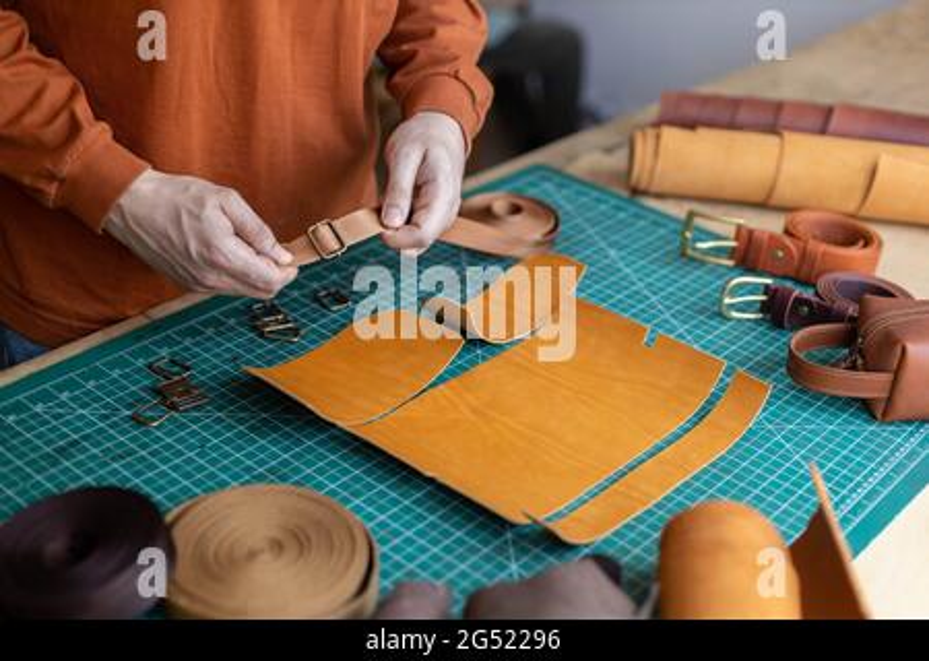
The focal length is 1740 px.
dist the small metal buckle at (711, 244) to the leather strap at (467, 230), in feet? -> It comes to 0.7 ft.
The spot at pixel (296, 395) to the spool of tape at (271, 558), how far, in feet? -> approx 0.7 ft
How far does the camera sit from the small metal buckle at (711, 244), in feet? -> 5.0 ft, roughly.
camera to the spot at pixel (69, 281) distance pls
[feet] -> The spot at pixel (69, 281) sits about 4.6 ft away.
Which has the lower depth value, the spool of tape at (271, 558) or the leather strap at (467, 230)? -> Closer: the spool of tape
